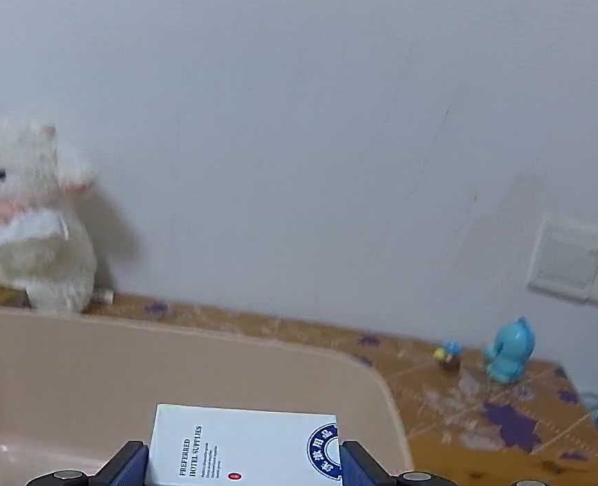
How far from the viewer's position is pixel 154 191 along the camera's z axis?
0.57 m

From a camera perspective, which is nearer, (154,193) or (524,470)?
(524,470)

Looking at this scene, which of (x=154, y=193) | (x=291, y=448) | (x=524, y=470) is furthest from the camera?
(x=154, y=193)

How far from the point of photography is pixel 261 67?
0.52 metres

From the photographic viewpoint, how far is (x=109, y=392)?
0.31 meters

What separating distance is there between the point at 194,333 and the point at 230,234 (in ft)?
0.93

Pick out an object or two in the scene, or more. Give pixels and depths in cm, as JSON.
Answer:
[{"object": "small white printed box", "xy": [244, 462], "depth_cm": 12.4}]

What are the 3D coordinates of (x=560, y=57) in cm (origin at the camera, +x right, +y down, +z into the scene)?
(28.2, -20.9, 48.5)

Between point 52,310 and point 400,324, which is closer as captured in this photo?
point 52,310

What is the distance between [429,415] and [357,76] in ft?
1.11

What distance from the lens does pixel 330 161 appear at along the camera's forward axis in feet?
1.78

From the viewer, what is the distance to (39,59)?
0.53 m

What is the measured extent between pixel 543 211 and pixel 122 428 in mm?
480

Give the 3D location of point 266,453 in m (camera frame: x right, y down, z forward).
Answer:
(-0.008, 0.055, 0.127)

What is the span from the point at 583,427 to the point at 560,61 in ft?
1.25

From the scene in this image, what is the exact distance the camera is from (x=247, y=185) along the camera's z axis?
1.830 feet

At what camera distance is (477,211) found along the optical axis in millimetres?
545

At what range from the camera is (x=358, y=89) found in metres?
0.52
